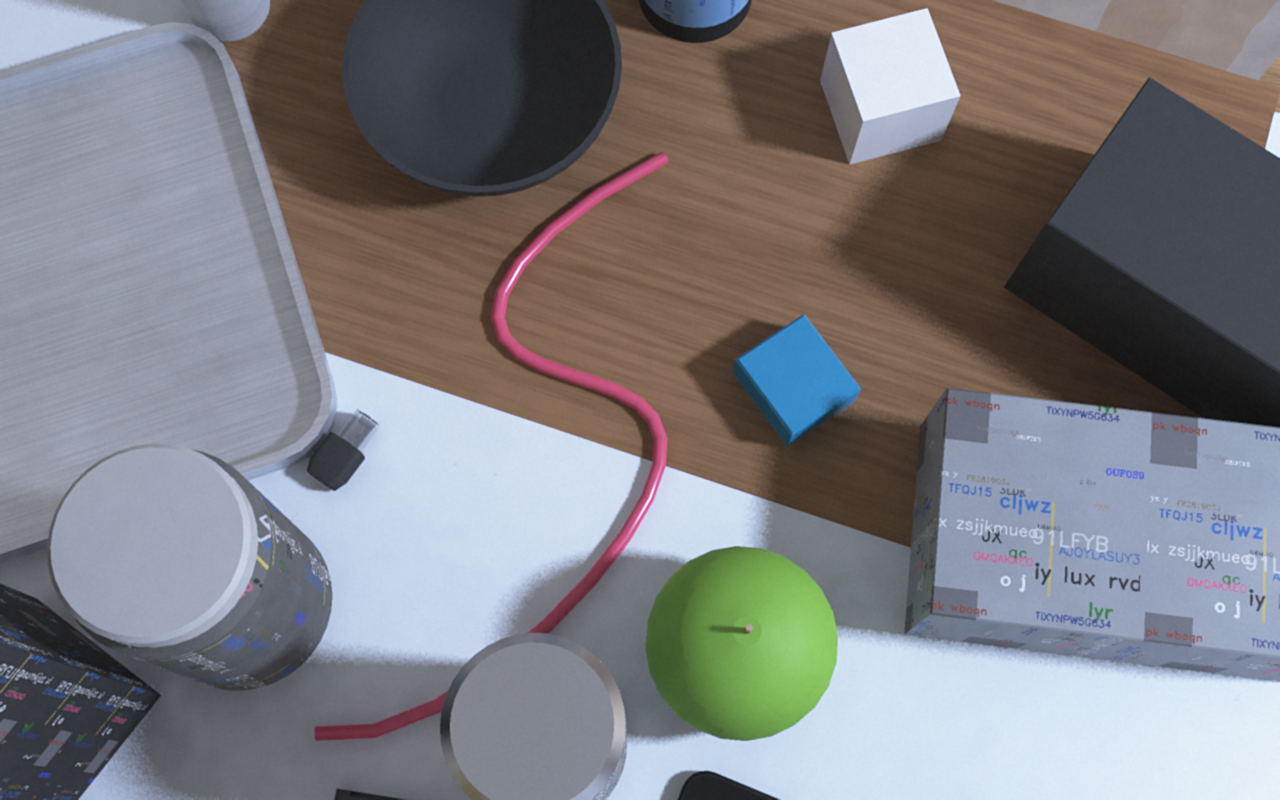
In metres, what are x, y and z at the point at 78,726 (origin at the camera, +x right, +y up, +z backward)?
(-0.219, -0.127, -0.605)

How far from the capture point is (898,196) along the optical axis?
735mm

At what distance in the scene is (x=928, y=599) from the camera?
62.6 centimetres

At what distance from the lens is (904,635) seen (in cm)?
67.8

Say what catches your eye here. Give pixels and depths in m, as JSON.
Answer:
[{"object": "jar", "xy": [188, 568], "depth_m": 0.539}, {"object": "bowl", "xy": [481, 87], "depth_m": 0.745}]

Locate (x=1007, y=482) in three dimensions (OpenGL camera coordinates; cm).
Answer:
(15.0, -3.4, -63.3)

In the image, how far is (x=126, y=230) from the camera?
0.72m

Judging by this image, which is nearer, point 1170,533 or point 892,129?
point 1170,533

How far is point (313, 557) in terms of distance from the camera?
647 millimetres

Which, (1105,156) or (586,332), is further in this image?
(586,332)

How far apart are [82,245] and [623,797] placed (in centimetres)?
35.5

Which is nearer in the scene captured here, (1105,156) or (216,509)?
(216,509)

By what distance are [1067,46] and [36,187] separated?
0.50 m

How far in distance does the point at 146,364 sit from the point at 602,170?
22.9cm

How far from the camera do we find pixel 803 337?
0.69 meters

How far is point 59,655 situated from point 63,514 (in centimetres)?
5.9

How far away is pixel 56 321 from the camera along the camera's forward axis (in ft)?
2.34

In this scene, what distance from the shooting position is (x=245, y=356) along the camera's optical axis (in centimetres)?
70.9
